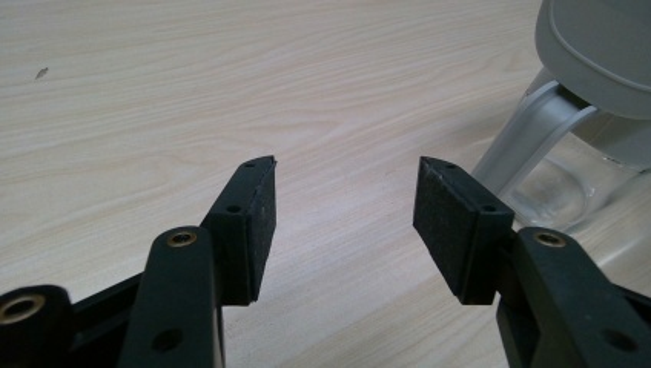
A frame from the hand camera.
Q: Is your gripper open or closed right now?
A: My gripper is open, with a clear gap between its two black fingers.
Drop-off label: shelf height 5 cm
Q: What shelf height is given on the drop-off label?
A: The label gives a shelf height of 5 cm.
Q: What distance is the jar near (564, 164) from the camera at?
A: 10.0in
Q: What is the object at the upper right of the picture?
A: It looks like a clear pitcher or jug with a grey lid and handle.
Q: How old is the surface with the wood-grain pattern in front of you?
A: I can't tell how old the surface is from this photo.
